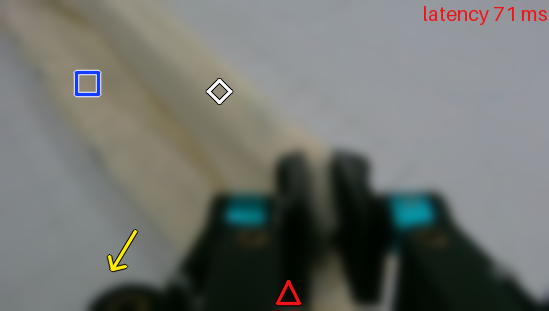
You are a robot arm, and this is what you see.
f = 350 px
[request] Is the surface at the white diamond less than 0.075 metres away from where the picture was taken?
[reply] No
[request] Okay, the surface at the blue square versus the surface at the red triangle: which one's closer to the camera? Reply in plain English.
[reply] For the surface at the blue square versus the surface at the red triangle, closer to the camera is the surface at the red triangle.
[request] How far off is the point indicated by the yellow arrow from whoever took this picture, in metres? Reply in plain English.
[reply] Relative to the camera, the point indicated by the yellow arrow sits at a depth of 0.135 metres.
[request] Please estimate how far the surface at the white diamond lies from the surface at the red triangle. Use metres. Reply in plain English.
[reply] The distance from the surface at the white diamond to the surface at the red triangle is 0.081 metres.
